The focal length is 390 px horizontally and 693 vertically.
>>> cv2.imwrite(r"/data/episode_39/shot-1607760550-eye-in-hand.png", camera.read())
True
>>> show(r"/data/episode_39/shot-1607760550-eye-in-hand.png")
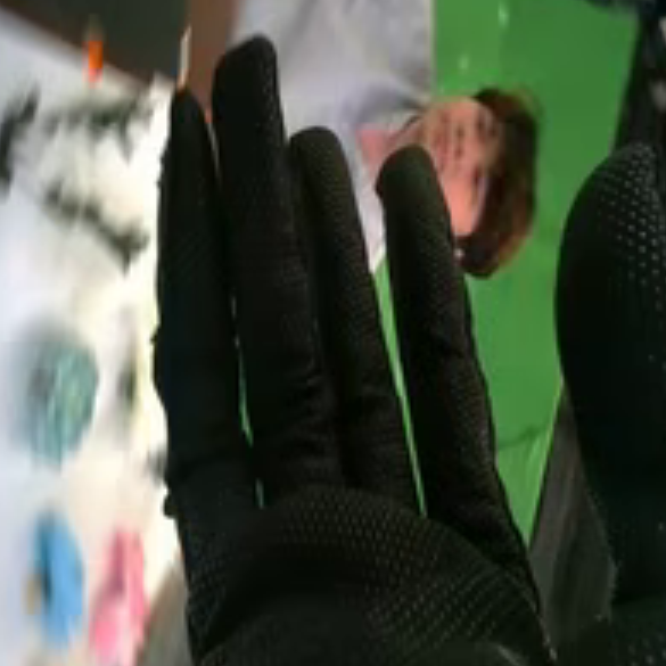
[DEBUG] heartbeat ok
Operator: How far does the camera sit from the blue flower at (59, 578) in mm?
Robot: 260 mm
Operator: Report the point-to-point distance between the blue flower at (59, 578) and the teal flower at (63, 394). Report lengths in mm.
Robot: 71 mm
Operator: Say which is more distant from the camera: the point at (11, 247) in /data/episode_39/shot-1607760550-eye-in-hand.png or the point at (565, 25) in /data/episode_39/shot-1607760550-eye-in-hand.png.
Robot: the point at (565, 25) in /data/episode_39/shot-1607760550-eye-in-hand.png
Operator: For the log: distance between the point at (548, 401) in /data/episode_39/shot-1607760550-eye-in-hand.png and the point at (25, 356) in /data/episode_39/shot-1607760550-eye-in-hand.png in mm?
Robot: 1460 mm
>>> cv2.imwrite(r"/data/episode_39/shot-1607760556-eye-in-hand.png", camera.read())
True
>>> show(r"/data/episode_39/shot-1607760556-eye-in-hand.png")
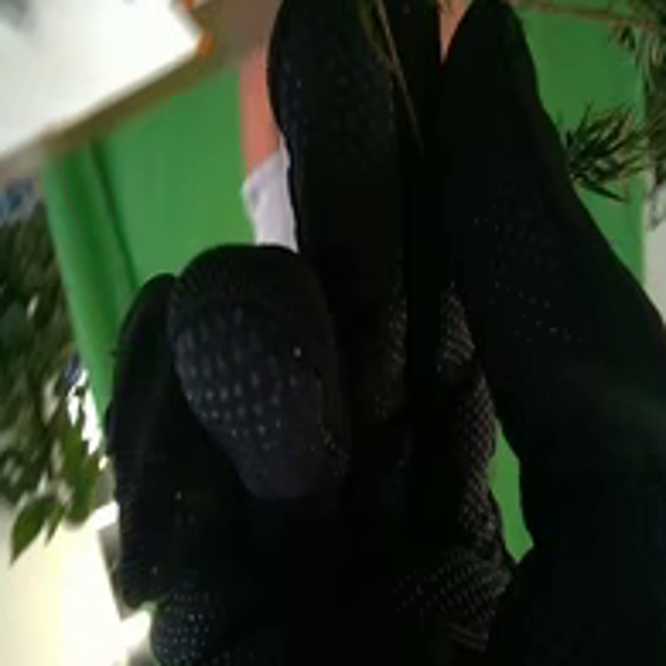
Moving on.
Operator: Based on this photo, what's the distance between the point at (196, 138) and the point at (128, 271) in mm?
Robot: 312 mm
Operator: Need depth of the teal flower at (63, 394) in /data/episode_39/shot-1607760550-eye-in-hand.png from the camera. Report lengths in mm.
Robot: 255 mm
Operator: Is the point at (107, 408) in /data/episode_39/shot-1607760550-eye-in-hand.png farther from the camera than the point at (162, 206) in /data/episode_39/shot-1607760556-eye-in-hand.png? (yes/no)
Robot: no
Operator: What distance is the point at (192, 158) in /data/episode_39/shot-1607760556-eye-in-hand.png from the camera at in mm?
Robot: 1025 mm
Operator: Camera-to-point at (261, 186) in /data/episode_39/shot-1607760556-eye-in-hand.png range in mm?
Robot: 697 mm
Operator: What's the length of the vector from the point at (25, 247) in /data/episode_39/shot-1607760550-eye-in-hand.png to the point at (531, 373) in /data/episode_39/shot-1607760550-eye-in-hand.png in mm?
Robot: 1431 mm
